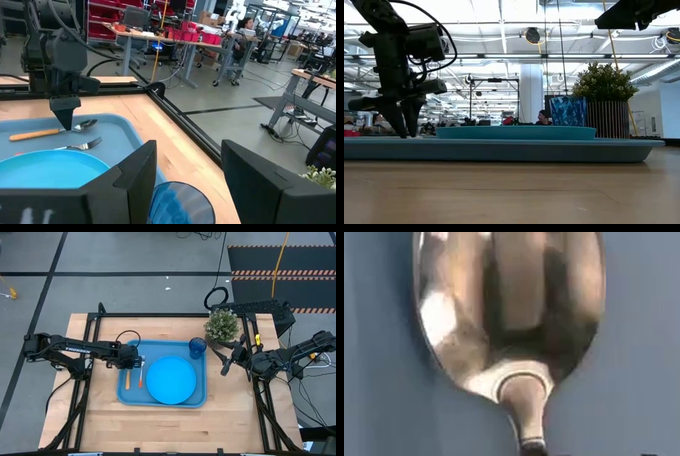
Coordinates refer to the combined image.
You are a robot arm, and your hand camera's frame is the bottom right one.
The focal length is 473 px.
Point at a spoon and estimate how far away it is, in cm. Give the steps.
Position in the image: (509, 282)
Endpoints: (417, 307), (603, 307)
Size in pixels = 603 - 417 = 186 px
Actual size ≈ 4.5 cm
Depth = focal length × actual size / size in pixels = 473 × 4.5 / 186 = 11.4 cm
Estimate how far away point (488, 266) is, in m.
0.108
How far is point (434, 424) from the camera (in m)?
0.123
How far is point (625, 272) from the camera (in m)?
0.124
